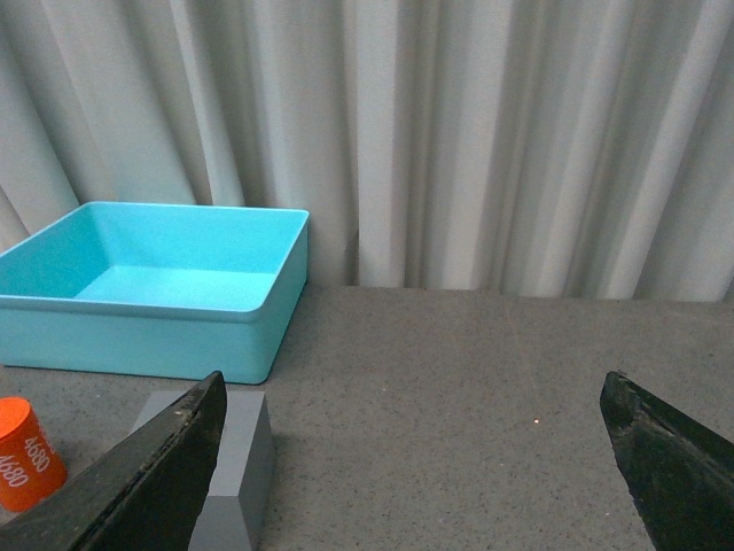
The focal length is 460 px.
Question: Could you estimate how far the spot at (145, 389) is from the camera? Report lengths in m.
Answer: ~0.470m

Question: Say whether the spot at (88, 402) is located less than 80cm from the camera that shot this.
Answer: yes

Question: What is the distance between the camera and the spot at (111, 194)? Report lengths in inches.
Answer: ~25.0in

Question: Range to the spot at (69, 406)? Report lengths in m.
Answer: ~0.448m

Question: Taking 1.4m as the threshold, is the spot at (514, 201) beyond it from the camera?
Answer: no

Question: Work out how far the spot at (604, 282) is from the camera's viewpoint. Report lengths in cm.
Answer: ~64.8cm

